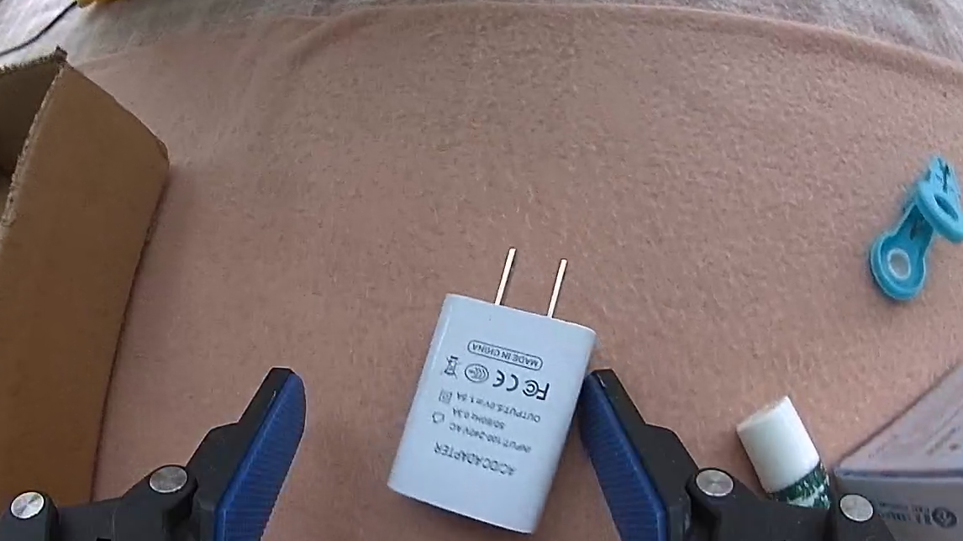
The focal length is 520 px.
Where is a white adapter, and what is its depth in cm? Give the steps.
Pixel: (495, 401)
Edge pixels: (426, 361), (575, 406)
Size in pixels = sqrt((575 - 426)^2 + (406 - 361)^2) = 156 px
Actual size: about 3.3 cm
Depth = focal length * actual size / size in pixels = 520 * 3.3 / 156 = 11.0 cm
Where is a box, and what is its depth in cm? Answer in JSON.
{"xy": [28, 196], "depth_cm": 11.3}
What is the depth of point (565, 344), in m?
0.11
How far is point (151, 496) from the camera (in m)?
0.07
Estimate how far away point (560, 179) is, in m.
0.15
